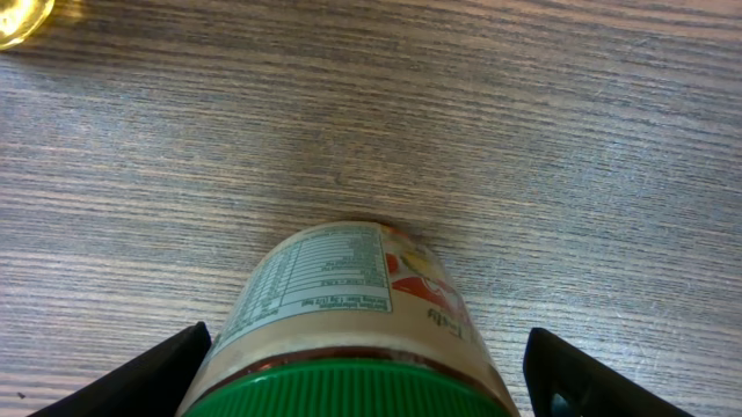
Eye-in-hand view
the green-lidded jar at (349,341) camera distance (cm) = 6.0
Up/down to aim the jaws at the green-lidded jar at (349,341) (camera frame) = up
